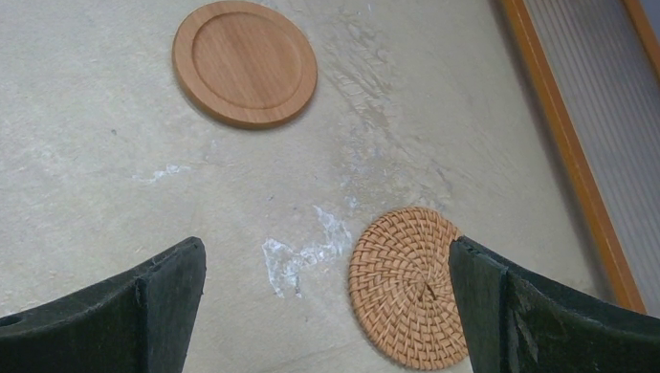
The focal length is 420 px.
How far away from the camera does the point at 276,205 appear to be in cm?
24.4

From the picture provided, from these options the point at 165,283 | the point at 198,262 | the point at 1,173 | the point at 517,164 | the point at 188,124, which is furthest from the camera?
the point at 517,164

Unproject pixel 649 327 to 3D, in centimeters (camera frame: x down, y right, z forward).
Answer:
(2.4, 5.4, 6.8)

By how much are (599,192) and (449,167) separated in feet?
0.406

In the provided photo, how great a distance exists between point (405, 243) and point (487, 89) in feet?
0.528

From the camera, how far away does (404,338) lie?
240mm

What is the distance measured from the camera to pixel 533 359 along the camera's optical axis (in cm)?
8.7

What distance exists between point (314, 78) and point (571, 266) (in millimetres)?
235

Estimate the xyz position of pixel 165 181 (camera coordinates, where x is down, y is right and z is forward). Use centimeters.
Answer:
(-0.3, -9.0, 22.7)

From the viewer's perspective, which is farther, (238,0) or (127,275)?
(238,0)

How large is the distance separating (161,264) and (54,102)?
16.1 centimetres

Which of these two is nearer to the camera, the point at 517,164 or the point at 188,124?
the point at 188,124

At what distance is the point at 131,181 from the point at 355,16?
199mm

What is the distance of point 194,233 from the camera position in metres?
0.223

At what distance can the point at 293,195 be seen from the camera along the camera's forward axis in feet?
0.820

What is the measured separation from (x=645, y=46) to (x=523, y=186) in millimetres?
245

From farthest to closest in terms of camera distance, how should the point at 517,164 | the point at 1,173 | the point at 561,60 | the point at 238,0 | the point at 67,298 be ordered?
the point at 561,60
the point at 517,164
the point at 238,0
the point at 1,173
the point at 67,298

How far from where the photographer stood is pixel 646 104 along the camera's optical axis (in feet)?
1.323

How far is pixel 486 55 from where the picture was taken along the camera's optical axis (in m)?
0.352

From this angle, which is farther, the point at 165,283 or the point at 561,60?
the point at 561,60

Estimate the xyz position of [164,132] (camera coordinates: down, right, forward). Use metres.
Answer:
(-0.030, -0.094, 0.235)

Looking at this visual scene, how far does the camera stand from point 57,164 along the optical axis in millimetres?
211

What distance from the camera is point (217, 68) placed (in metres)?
0.254
